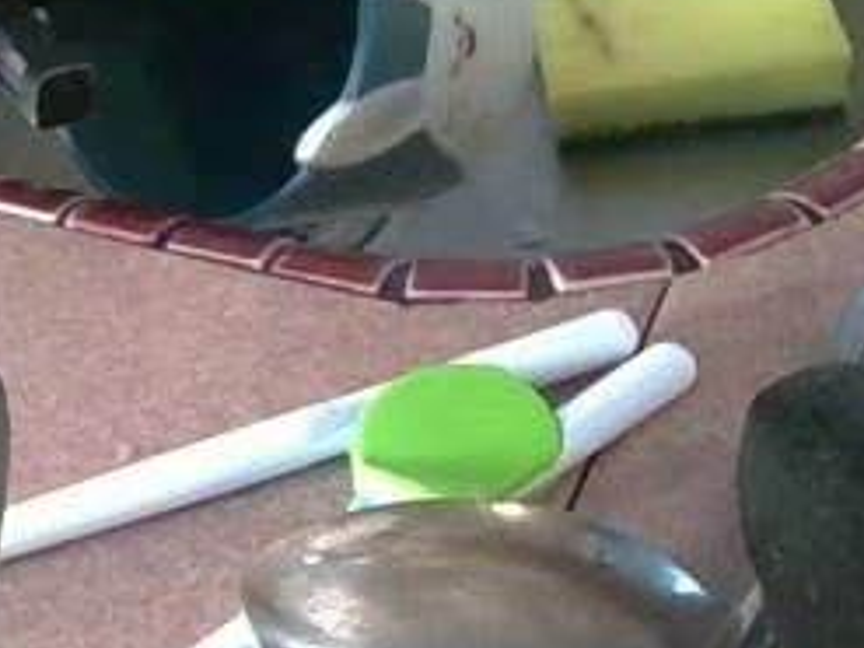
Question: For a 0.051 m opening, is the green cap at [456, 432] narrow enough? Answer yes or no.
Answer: Yes.

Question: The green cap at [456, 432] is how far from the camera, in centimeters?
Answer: Roughly 18 cm from the viewpoint.

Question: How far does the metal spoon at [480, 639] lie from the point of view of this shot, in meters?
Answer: Close to 0.15 m.

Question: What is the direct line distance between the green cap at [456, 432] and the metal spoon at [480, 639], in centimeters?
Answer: I'd say 3 cm.

